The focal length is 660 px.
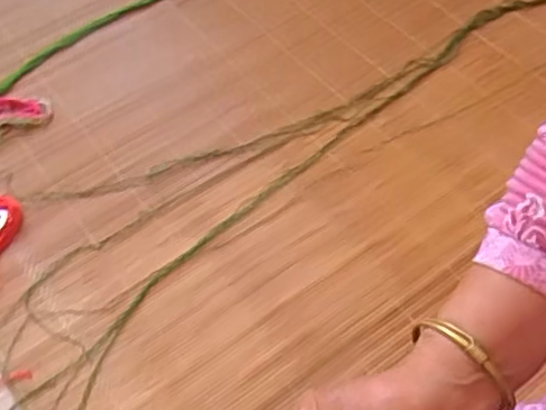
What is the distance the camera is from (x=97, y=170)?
65.6cm

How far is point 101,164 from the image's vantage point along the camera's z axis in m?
0.66

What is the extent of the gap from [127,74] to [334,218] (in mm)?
284

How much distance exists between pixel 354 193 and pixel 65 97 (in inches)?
12.88

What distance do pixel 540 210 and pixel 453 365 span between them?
0.09 metres

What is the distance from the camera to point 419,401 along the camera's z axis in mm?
342

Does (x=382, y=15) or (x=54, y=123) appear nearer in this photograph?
(x=54, y=123)

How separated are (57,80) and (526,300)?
548 mm

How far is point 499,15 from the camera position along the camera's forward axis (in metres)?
0.77

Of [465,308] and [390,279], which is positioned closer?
[465,308]

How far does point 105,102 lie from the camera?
27.60 inches

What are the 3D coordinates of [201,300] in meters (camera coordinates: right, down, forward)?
(-0.064, 0.084, 0.584)

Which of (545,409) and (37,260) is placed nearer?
(545,409)

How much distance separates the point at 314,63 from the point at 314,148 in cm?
11.8

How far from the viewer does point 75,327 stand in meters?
0.56

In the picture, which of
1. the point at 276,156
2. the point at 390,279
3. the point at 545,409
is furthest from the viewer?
the point at 276,156

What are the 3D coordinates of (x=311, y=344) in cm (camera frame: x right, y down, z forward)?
(3.2, 11.8, 56.7)

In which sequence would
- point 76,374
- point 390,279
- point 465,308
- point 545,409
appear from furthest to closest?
1. point 390,279
2. point 76,374
3. point 545,409
4. point 465,308

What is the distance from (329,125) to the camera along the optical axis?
684 millimetres

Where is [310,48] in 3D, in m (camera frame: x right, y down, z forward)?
(0.042, -0.176, 0.743)

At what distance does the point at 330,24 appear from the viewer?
2.502 ft

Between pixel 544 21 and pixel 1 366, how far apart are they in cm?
66.8

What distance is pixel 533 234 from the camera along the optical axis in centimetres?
35.7
